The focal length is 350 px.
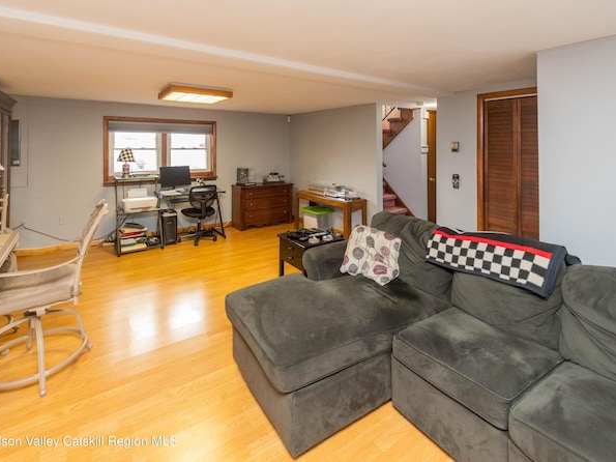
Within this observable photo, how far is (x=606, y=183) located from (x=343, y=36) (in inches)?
83.3

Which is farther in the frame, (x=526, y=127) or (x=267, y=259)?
(x=267, y=259)

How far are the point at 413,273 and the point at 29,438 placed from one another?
2.42m

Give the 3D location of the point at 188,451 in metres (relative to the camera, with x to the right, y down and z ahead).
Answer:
(-0.59, 1.09, 1.74)

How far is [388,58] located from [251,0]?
1472mm

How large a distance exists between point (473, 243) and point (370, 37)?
5.08 ft

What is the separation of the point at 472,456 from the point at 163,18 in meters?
2.81

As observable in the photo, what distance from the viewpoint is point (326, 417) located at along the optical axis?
1.77 meters

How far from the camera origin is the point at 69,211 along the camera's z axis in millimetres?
5283

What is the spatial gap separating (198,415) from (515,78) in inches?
167

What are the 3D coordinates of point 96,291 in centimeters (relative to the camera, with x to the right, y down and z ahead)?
(-225, 65, 374)

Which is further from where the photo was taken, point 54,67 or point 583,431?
point 54,67

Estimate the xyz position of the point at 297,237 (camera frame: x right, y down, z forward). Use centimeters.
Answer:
(-10, 7, 352)

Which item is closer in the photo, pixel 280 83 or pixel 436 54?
pixel 436 54

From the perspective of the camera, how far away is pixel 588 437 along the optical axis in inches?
47.4

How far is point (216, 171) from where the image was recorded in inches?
259

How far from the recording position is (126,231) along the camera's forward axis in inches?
205

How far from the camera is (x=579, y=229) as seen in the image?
265 cm

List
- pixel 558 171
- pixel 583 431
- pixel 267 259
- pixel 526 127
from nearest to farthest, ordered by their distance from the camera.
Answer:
pixel 583 431, pixel 558 171, pixel 526 127, pixel 267 259

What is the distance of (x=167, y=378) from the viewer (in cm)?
231

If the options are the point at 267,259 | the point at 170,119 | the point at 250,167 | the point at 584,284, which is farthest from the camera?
the point at 250,167

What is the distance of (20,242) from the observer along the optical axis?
5.01m

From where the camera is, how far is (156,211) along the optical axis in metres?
5.91
